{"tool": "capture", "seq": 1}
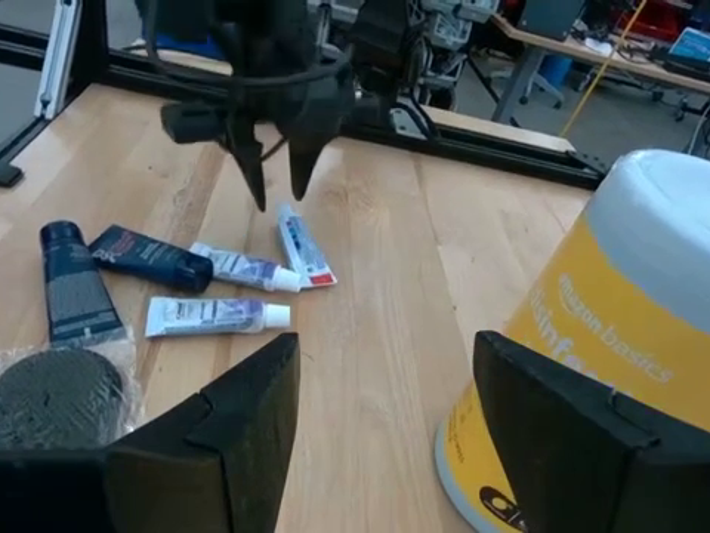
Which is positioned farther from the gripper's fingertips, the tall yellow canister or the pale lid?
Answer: the pale lid
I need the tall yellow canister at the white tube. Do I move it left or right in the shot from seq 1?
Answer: left
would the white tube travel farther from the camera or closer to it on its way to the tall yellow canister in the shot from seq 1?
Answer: closer
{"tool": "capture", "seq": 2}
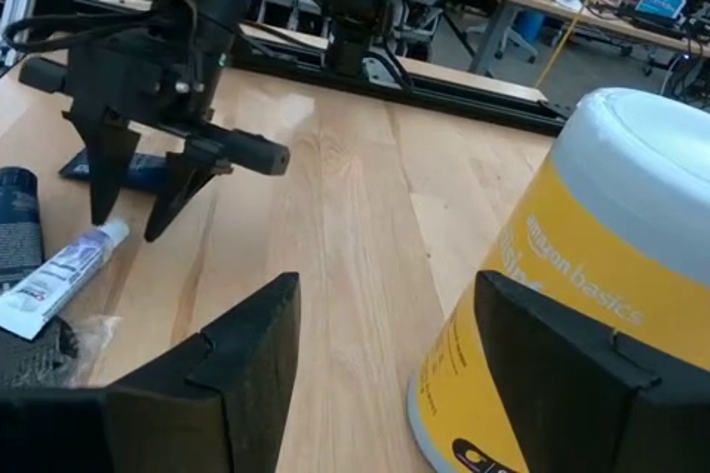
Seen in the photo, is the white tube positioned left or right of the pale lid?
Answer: left
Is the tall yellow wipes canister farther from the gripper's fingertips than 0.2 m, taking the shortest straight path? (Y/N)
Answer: N
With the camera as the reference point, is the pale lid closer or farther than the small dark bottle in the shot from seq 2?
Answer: closer
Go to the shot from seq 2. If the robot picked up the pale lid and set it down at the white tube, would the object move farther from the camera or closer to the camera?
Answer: farther
